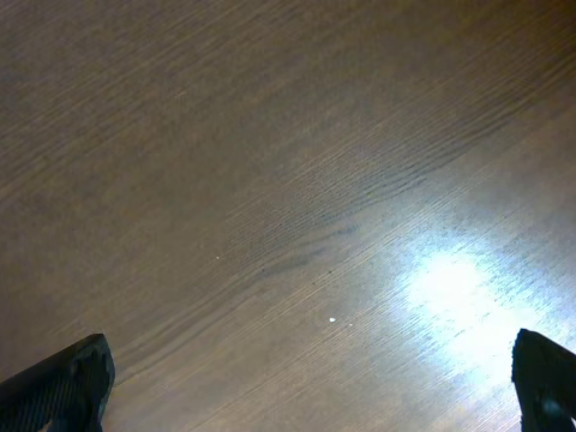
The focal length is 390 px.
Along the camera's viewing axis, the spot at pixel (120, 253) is 31.2cm out.
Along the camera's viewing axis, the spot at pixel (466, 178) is 34.7cm out.
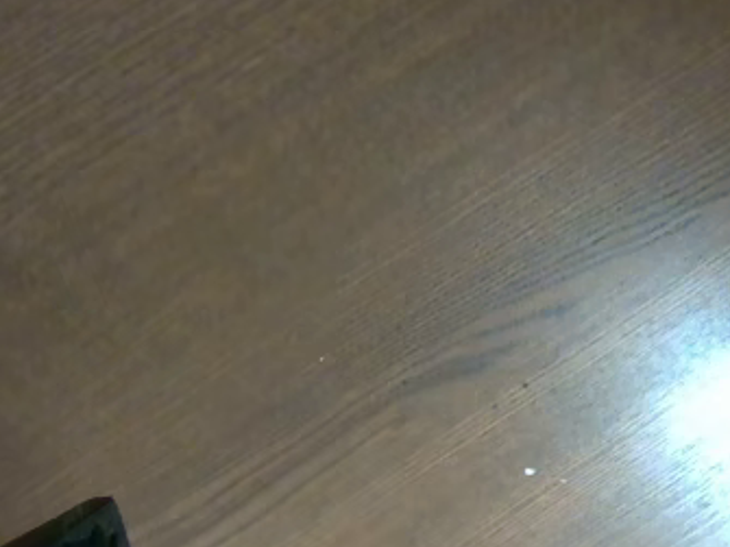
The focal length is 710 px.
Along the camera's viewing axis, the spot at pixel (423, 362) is 33.1cm out.
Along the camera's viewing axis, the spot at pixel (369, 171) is 31.6cm out.
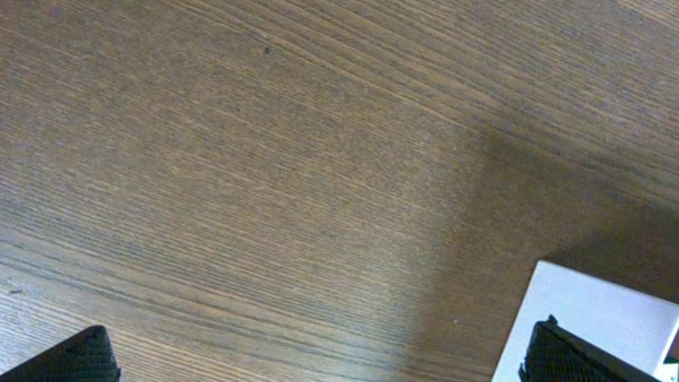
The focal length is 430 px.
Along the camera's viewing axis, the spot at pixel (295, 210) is 24.1cm out.
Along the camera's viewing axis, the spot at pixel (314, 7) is 23.9cm out.
